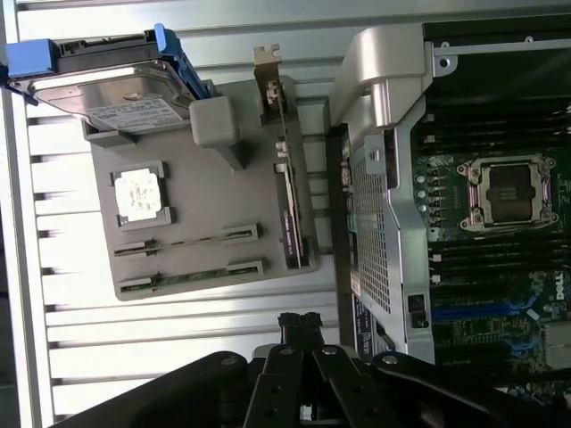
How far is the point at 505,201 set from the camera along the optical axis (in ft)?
1.151

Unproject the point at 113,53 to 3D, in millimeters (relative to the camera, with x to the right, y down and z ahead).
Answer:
(-104, -101, 213)

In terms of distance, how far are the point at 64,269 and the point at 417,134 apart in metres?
0.394

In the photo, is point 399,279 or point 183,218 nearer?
point 399,279

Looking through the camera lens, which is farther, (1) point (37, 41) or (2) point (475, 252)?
(2) point (475, 252)

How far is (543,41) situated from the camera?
204 mm

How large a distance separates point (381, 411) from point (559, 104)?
0.402 m

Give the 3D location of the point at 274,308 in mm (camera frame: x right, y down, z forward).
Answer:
(-11, 96, 374)

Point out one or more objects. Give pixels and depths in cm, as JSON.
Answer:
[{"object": "processor socket", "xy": [508, 191], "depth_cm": 35.1}, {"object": "square silver processor", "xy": [139, 193], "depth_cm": 34.7}, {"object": "upright expansion card", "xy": [285, 187], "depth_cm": 29.1}, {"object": "hard drive", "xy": [117, 99], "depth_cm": 25.2}]

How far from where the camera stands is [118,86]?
231 millimetres

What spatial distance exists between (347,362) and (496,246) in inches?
12.62

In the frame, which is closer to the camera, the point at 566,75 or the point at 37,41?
the point at 37,41

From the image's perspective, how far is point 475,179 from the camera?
349 mm

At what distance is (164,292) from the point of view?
1.156 feet

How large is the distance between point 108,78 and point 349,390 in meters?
0.226

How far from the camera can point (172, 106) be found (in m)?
0.286

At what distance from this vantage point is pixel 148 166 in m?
0.349

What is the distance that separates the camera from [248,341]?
0.375 m
